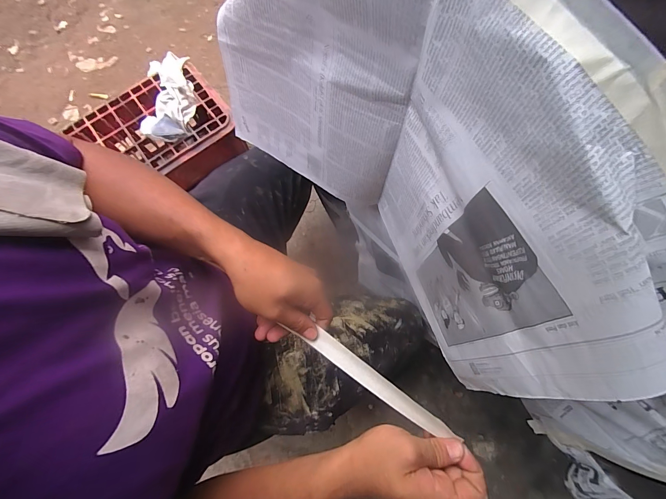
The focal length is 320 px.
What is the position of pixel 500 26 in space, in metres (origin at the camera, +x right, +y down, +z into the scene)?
(0.098, -0.131, 0.187)

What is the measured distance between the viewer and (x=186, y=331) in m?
0.331

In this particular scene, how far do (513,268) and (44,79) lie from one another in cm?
152.9

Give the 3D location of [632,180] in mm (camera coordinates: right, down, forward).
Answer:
(163, -38, 173)

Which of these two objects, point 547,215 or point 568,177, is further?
point 547,215

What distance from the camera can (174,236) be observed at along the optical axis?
346mm

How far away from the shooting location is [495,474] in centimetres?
77.2

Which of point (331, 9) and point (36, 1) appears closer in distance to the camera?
point (331, 9)

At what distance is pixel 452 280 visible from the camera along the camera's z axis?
344mm

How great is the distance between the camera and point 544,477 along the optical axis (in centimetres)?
76.4

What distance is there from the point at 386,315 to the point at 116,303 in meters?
0.467

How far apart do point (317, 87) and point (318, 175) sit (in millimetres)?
141

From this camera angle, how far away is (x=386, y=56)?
0.958 ft

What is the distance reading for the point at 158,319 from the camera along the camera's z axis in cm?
29.6

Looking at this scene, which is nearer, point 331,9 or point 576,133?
point 576,133

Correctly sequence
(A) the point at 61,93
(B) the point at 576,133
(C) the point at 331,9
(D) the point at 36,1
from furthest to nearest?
(D) the point at 36,1 > (A) the point at 61,93 > (C) the point at 331,9 > (B) the point at 576,133

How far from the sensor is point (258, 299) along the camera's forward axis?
0.332 meters

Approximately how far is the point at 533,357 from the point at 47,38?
5.649ft

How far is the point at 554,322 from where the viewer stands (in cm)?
23.4

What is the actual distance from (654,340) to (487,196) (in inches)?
5.22

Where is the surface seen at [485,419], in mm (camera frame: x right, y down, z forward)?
(384, 429, 801)

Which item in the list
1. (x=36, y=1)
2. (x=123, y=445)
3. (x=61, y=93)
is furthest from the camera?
(x=36, y=1)

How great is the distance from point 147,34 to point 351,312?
1.278 metres
